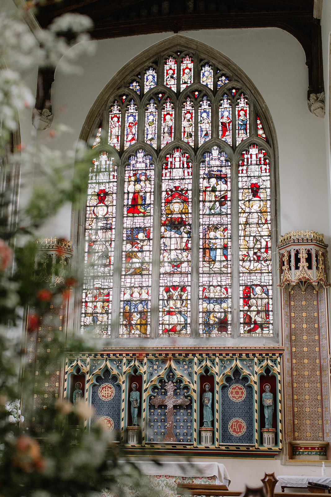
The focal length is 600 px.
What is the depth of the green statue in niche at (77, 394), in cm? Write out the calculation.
Edges: (77, 381), (76, 403)
True size ≈ 34.6 cm
Size in pixels = √((77 − 76)² + (403 − 381)²) = 22 px
Depth = focal length × true size / size in pixels = 600 × 34.6 / 22 = 943.6 cm
